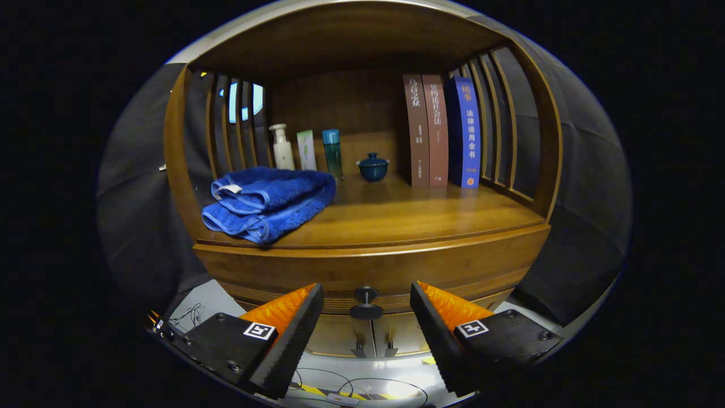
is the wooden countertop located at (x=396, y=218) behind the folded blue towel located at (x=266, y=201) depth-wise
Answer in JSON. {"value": true}
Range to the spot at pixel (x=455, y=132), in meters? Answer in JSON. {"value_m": 0.30}
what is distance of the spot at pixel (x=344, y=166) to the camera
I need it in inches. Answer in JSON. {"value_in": 19}
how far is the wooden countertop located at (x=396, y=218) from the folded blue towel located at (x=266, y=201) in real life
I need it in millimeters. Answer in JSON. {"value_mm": 159}
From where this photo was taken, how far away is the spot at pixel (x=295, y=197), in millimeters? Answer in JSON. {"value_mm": 237}
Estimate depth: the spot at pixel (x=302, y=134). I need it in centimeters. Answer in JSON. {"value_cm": 37}
